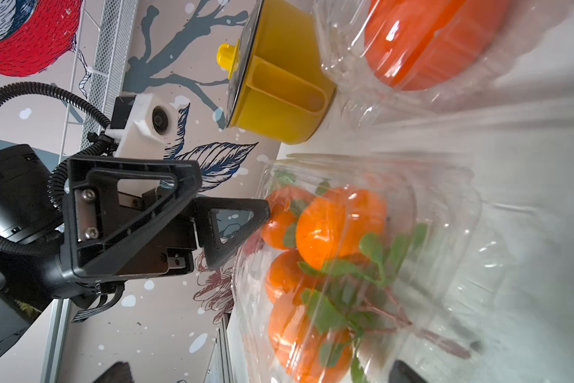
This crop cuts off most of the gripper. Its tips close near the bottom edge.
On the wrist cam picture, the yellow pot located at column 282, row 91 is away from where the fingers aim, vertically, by 85 millimetres up.
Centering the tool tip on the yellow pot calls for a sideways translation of 24 millimetres right.
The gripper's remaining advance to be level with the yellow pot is 260 millimetres.
